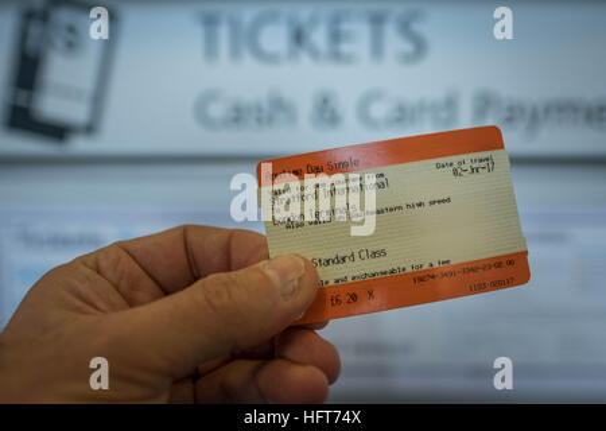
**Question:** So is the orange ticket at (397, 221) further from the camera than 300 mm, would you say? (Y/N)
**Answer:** N.

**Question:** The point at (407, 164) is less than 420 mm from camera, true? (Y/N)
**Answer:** Y.

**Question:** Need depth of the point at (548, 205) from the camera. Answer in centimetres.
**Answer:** The depth is 26.0 cm.

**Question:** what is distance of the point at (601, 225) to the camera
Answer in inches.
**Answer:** Depth: 10.1 in.

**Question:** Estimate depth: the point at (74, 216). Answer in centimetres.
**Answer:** Looks like 26.6 cm.

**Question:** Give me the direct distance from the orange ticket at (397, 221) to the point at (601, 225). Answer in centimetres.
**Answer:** The distance is about 13.7 cm.

